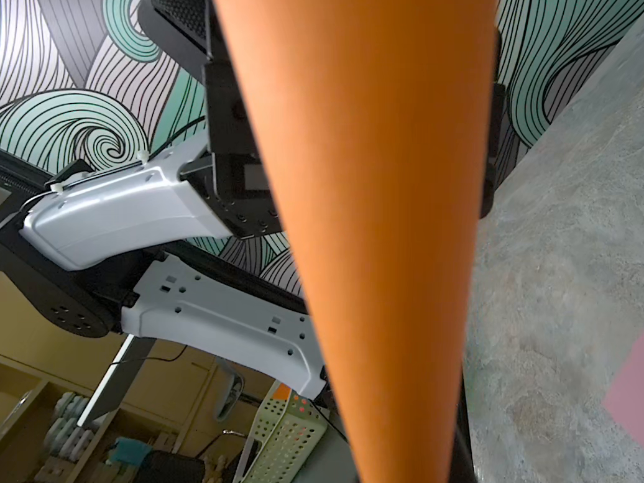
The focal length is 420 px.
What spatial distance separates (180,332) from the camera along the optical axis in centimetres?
44.5

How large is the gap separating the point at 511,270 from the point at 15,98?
778mm

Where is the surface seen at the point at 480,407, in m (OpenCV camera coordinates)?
(0.168, 0.161, 0.433)

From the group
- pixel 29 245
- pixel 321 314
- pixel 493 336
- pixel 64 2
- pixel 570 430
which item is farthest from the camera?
pixel 64 2

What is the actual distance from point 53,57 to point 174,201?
1.776ft

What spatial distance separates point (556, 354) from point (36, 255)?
0.443m

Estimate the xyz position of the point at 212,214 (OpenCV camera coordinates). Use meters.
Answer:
(-0.067, -0.018, 0.289)

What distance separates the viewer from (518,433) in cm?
36.9

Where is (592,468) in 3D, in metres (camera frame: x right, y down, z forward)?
(0.195, 0.153, 0.286)

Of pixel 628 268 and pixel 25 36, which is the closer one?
pixel 628 268

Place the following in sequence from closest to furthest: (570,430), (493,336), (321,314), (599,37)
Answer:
(321,314)
(570,430)
(493,336)
(599,37)

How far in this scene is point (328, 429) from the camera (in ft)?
2.604

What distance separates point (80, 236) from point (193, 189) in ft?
0.416

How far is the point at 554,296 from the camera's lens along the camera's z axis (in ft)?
1.280

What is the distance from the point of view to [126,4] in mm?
615

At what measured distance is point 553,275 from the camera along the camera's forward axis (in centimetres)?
40.3

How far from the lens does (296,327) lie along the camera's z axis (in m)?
0.475

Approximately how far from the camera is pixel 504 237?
1.713 feet

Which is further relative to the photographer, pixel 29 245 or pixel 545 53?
pixel 545 53

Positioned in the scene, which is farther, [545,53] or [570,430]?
[545,53]

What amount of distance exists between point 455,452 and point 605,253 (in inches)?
14.04

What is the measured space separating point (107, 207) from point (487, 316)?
398mm

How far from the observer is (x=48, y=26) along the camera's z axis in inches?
25.88
